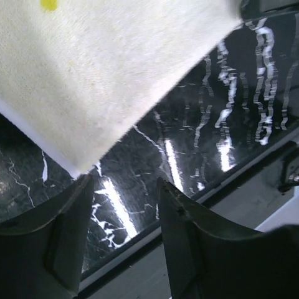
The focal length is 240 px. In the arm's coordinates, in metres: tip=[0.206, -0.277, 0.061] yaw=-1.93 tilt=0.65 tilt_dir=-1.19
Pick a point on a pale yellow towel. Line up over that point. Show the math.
Pale yellow towel: pixel (95, 68)
Where the gripper would land: (92, 151)
Gap right in the image: about -0.004 m
Gap up in the image: about 0.065 m
Image right, in the arm's axes = (cos(yaw), sin(yaw)) = (cos(-1.93), sin(-1.93)) = (-0.352, -0.936)
Image up, in the arm's axes = (-sin(yaw), cos(yaw)) = (0.936, -0.352)
Move = gap right * image right + gap up * image up = -0.004 * (-0.352, -0.936) + 0.065 * (0.936, -0.352) = (0.062, -0.019) m
New position = tip + move = (0.206, -0.277) + (0.062, -0.019) = (0.268, -0.296) m
Distance to move = sqrt(0.062^2 + (-0.019)^2) = 0.065 m
Lined up already (within 0.02 m)? 0.065 >= 0.02, so no
